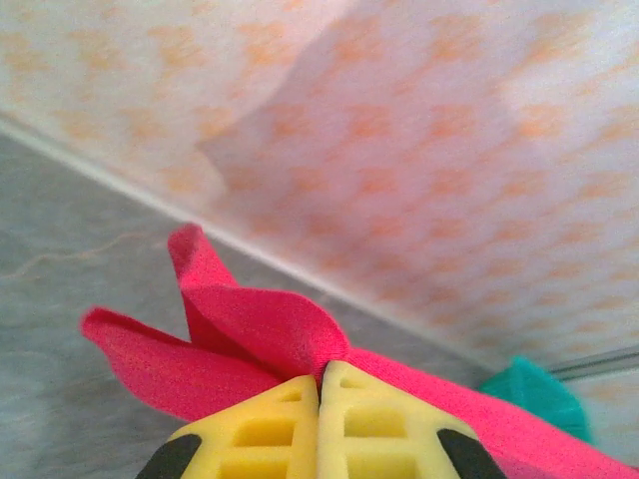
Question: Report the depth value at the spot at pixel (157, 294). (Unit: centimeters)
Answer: 50.9 centimeters.

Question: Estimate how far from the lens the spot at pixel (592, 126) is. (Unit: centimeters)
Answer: 42.9 centimeters.

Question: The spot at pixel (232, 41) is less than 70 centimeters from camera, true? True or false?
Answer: True.

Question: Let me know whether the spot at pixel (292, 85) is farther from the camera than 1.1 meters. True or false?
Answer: False.

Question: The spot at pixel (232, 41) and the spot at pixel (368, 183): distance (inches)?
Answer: 9.5 inches.

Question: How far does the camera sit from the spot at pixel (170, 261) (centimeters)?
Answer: 54.1 centimeters.

